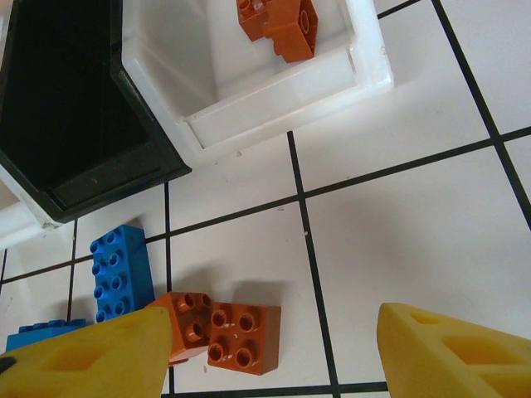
- If you numbered the orange-brown brick at (246,331) and the blue lego at (120,269) from left to right, which would get number 1: the orange-brown brick at (246,331) or the blue lego at (120,269)?
- The blue lego
- If image x increased to the left instead, would the x of the blue lego at (120,269) minus the x of the orange brick at (292,24) be negative or positive?
- Positive
